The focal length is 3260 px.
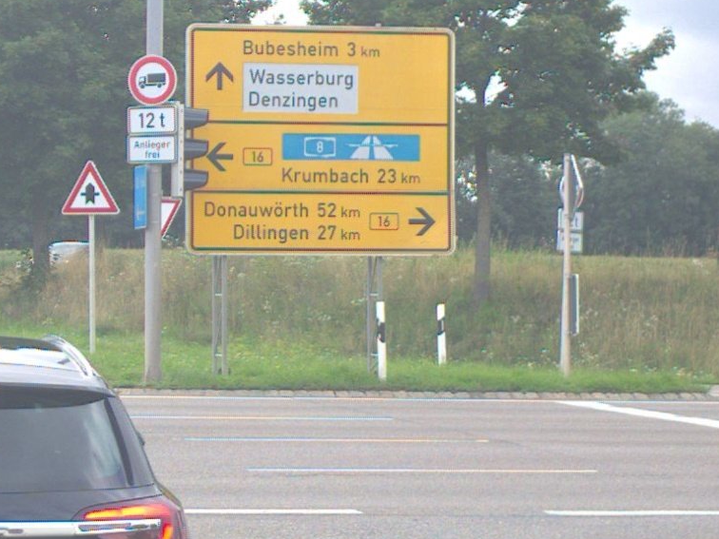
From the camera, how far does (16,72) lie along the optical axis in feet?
225

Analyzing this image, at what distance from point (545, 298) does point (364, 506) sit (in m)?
34.6

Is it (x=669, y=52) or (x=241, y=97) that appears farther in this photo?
(x=669, y=52)

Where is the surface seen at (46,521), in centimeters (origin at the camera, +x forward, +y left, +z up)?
(980, 95, -76)

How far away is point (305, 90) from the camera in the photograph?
4041cm

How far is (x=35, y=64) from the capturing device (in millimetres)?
67773

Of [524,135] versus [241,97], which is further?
[524,135]

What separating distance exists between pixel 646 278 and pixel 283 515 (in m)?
35.8

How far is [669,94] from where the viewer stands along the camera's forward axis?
59.4 metres

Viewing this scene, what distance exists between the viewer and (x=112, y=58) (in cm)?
6848

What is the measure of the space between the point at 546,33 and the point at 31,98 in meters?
15.3

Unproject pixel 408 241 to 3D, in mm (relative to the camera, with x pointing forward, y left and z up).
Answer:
(40770, -612, 338)

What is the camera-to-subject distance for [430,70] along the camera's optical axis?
40799mm

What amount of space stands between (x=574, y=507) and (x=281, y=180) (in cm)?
1704

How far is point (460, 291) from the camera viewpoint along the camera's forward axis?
5939 centimetres

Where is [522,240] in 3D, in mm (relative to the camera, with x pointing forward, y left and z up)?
(67124, -3330, 585)

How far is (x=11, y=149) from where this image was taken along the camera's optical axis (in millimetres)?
67701

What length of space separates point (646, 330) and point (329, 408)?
2093 centimetres

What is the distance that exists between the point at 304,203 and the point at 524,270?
19.5 m

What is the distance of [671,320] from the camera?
2203 inches
